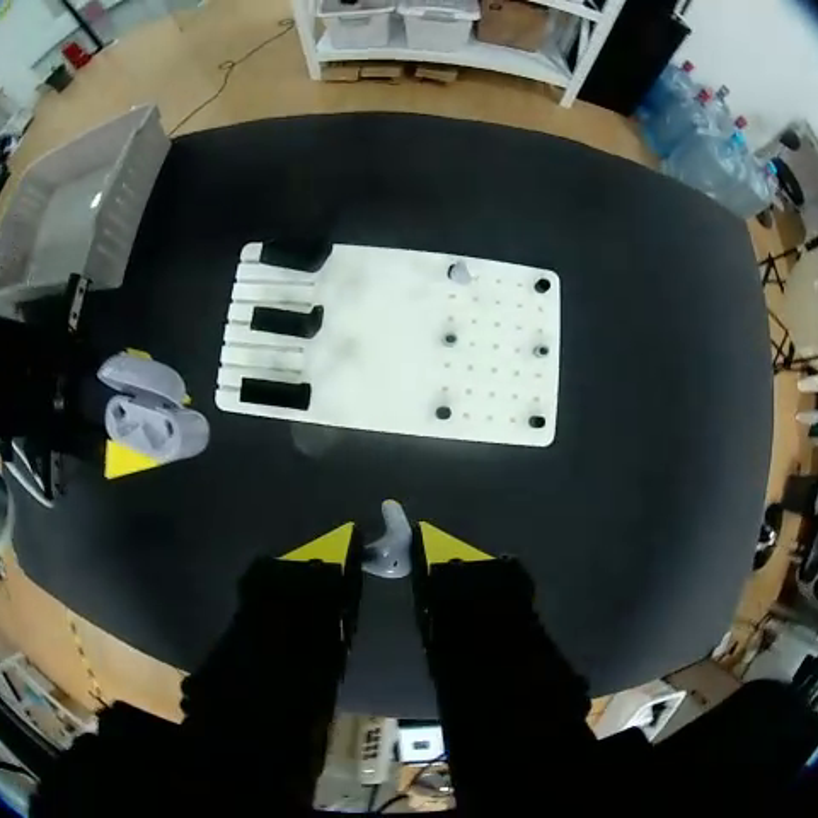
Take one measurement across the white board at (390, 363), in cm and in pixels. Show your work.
Real span ≈ 15.7 cm
Edges: (383, 432), (402, 250)
Apparent span = √((402 − 383)² + (432 − 250)²) = 183 px
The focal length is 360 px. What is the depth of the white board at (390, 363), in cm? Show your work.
Depth = focal length × real span / apparent span = 360 × 15.7 / 183 = 30.9 cm
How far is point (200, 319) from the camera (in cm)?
30.4
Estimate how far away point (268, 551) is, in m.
0.29
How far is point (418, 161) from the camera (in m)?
0.31
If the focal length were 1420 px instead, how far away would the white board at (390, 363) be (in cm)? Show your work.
Depth = focal length × real span / apparent span = 1420 × 15.7 / 183 = 121.8 cm
